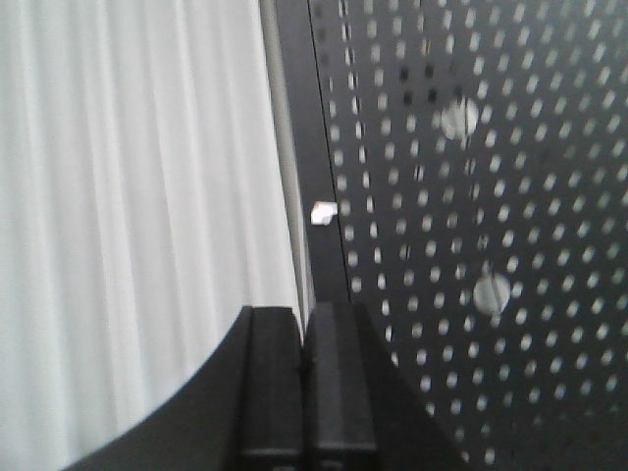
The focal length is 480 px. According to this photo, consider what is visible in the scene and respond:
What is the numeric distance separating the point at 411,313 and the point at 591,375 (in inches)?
4.33

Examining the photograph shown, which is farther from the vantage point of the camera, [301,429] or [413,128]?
[413,128]

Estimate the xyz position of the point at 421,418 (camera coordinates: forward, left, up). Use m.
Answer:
(0.076, -0.019, -0.032)

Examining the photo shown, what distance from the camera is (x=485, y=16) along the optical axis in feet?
0.96

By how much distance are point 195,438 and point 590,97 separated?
0.31 metres

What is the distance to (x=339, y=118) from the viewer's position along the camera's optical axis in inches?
11.48

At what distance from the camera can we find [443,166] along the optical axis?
28.7cm

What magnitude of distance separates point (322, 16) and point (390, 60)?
50 mm

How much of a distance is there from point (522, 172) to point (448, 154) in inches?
1.74

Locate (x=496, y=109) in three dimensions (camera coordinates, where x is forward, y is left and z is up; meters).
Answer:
(0.289, -0.115, 0.062)

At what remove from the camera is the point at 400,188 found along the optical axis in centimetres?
28.7

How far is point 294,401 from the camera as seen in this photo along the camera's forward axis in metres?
0.08

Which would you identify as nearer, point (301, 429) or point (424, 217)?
point (301, 429)

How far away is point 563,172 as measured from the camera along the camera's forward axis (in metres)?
0.29

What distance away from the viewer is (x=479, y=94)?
0.952 feet

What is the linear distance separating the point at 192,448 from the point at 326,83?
0.26 metres

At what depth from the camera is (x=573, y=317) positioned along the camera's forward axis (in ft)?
0.93

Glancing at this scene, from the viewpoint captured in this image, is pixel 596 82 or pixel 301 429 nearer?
pixel 301 429

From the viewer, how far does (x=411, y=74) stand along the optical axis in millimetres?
292

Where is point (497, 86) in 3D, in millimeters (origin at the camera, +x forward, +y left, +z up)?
(290, -116, 76)

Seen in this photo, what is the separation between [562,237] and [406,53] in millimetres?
143
